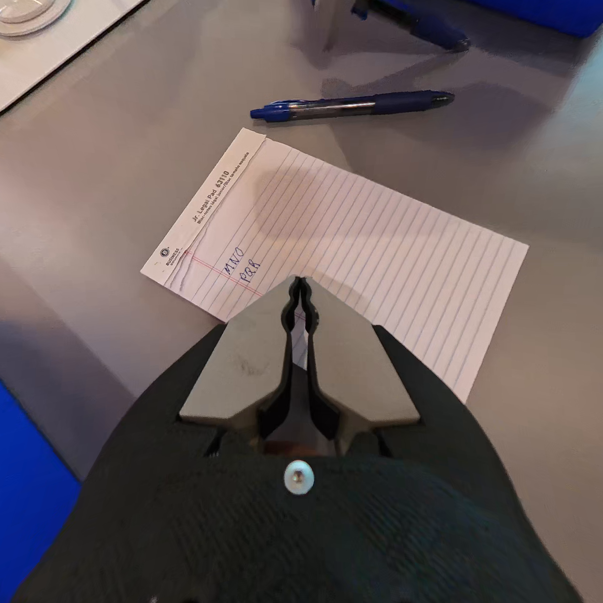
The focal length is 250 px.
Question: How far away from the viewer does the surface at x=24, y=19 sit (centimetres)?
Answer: 23 cm.

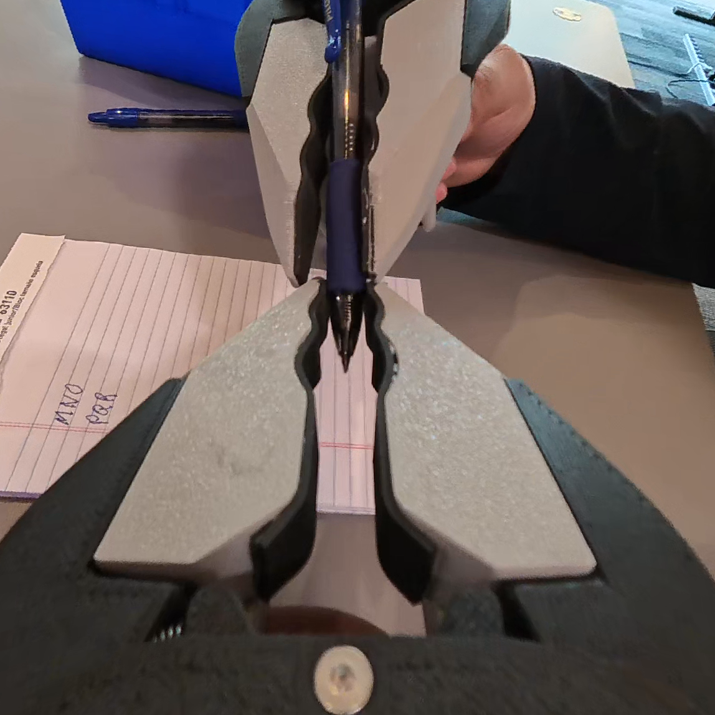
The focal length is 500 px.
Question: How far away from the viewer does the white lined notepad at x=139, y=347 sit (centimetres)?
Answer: 22 cm.

